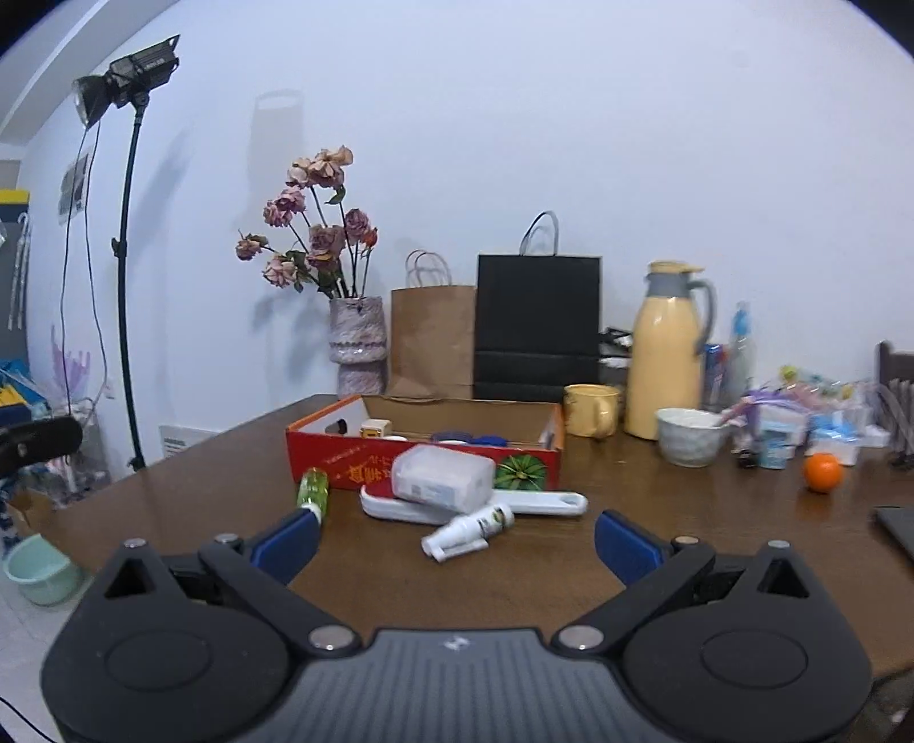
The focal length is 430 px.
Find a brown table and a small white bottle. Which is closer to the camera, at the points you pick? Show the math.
Brown table: at (686, 515), depth ≈ 42.5 cm
Small white bottle: at (469, 528), depth ≈ 37.6 cm
Depths: 37.6 < 42.5
Answer: small white bottle
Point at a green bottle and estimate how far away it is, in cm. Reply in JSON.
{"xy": [312, 486], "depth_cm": 43.6}
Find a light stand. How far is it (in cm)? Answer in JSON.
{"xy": [122, 287], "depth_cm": 79.8}
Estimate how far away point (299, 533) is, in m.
0.112
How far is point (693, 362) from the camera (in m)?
0.644
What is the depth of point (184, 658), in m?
0.043
